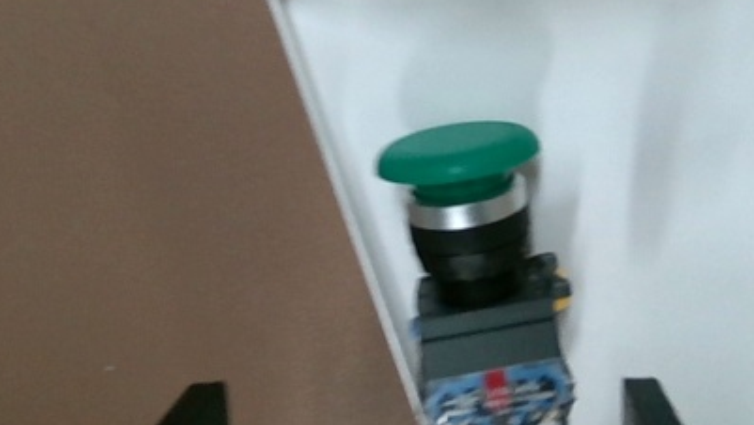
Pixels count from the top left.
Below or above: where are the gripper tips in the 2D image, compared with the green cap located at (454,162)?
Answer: below
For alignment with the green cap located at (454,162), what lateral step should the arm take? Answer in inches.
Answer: right 0.3 inches
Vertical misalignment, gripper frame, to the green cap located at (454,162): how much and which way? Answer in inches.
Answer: up 2.1 inches
